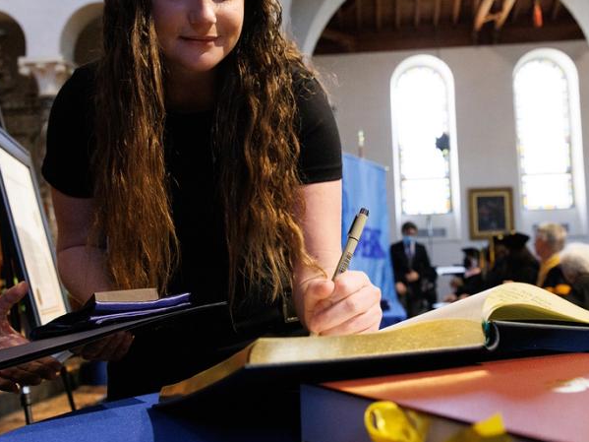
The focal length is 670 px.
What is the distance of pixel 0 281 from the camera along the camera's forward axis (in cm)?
787

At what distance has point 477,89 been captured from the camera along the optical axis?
1474 centimetres

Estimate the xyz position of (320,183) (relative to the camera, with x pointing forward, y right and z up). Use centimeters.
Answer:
(120, 5, 7)

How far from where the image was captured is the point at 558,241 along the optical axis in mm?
5403

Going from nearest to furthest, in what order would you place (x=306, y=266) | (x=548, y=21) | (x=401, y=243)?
(x=306, y=266) → (x=401, y=243) → (x=548, y=21)

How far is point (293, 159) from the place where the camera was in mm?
1185

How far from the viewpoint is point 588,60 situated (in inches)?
574

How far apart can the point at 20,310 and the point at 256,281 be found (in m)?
1.65

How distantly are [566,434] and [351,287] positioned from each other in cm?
55

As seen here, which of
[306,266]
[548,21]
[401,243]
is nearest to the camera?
[306,266]

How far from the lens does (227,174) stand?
1178 millimetres

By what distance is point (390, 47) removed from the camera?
14826mm

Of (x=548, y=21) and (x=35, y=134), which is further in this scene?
(x=548, y=21)

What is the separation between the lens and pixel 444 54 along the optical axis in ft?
48.8

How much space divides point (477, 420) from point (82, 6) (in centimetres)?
844

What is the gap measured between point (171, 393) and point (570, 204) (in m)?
15.5

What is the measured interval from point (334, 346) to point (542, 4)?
1525cm

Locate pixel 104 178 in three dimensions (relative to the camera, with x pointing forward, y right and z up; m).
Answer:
(1.13, -0.32, 0.07)

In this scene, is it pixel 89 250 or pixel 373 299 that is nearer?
pixel 373 299

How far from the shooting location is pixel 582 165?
14.6 m

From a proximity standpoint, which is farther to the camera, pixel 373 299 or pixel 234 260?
pixel 234 260

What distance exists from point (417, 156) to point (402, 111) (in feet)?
3.53

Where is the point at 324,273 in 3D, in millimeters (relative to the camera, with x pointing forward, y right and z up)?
(1099, 51, -86)
